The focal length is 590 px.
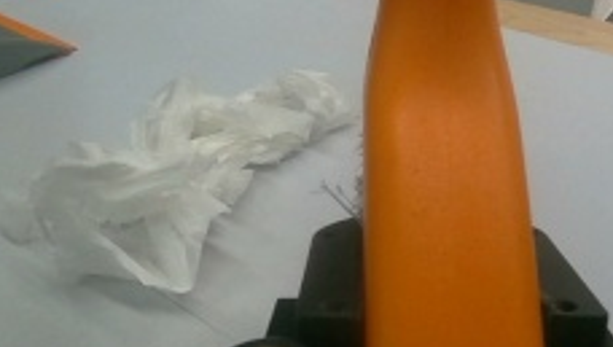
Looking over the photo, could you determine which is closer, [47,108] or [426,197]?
[426,197]

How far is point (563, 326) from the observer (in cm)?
7.2

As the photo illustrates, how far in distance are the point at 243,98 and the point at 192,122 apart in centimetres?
3.7

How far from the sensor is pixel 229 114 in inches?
11.72

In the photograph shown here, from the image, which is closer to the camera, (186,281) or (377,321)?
(377,321)

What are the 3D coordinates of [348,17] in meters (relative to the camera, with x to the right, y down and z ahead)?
(0.032, -0.112, 0.437)

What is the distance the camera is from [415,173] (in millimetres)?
81

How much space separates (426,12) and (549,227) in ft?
0.595

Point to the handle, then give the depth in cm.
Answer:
(450, 114), 8.5 cm

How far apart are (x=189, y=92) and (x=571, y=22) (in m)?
0.314

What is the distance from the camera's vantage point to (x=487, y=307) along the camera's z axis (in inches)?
2.75

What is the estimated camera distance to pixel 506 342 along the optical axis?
68 mm

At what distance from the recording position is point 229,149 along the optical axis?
28.7 centimetres

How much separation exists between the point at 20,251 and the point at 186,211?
3.26 inches

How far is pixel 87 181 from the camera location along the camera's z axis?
222 mm

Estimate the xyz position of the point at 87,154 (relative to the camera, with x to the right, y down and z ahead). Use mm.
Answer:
(-90, -7, 257)

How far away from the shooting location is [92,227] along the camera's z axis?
0.225m

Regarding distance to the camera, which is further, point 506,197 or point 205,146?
point 205,146
